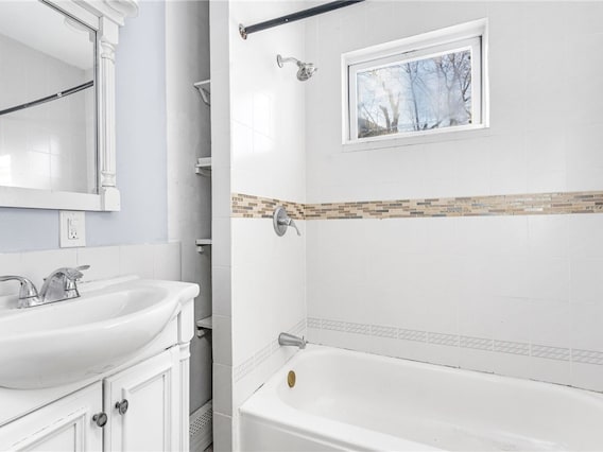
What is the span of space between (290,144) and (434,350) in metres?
1.38

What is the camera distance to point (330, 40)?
80.1 inches

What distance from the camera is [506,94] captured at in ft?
5.45

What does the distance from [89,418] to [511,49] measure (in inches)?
85.5

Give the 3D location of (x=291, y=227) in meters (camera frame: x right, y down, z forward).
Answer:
(-0.06, 0.01, 1.91)

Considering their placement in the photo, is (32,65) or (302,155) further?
(302,155)

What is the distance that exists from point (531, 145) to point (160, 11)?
176cm

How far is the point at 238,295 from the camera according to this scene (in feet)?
4.70

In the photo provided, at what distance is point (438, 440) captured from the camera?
1.63m

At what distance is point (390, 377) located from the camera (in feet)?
6.06

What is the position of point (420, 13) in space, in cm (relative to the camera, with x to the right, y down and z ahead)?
(64, -115, 182)

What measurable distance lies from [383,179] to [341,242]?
437 mm

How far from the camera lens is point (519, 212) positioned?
5.39ft

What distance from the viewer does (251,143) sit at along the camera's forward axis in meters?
1.53

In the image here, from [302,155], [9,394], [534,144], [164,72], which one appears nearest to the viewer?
[9,394]

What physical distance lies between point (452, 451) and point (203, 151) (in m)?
1.81

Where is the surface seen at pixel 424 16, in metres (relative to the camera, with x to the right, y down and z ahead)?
(0.66, -1.13, 1.82)

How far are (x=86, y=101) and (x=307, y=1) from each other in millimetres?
1605

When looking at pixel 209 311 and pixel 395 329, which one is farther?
pixel 395 329

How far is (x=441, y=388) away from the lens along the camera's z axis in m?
1.75

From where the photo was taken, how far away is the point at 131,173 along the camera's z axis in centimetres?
122

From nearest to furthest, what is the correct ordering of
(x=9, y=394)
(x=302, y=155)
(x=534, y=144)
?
(x=9, y=394)
(x=534, y=144)
(x=302, y=155)
